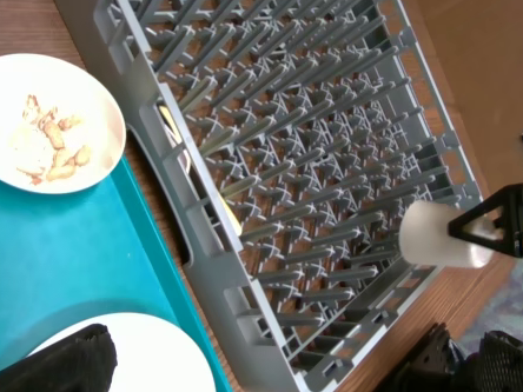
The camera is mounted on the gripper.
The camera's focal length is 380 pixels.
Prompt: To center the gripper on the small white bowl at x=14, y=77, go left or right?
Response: left

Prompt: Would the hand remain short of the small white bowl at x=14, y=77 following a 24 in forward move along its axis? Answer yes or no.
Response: No.

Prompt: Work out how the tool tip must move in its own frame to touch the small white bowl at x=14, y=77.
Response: 9.4 in to the left, then 1.3 in up, then 10.5 in forward.

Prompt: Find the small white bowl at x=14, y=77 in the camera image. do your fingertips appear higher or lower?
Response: Lower.

